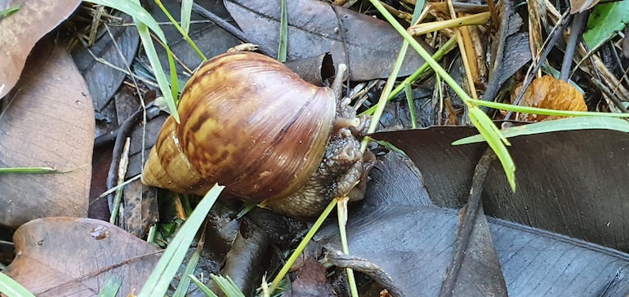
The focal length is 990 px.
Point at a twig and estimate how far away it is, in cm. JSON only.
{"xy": [118, 151], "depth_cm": 39.7}
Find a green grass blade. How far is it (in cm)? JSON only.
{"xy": [158, 68], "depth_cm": 32.8}
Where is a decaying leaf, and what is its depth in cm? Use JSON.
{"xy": [550, 98], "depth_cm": 36.0}
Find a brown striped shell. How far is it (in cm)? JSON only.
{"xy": [243, 130], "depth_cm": 34.6}
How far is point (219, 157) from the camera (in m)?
0.352
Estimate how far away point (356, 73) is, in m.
0.395
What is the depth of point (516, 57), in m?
0.375
